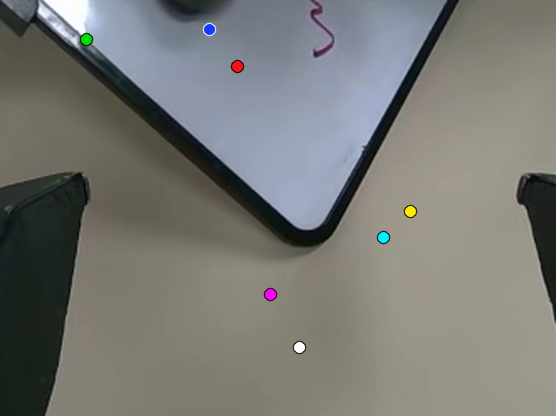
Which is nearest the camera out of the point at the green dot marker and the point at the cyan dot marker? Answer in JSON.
{"estimate": "point at the green dot marker"}
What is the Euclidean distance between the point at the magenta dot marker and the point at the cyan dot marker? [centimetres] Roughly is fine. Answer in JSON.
{"estimate_cm": 4}
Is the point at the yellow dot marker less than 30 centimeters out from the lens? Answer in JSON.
{"estimate": true}
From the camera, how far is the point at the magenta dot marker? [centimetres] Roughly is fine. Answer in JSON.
{"estimate_cm": 19}
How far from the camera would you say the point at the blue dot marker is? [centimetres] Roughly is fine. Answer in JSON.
{"estimate_cm": 19}
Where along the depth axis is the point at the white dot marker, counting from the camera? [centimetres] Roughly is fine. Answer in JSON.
{"estimate_cm": 19}
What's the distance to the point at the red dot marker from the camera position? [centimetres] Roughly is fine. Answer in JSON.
{"estimate_cm": 20}
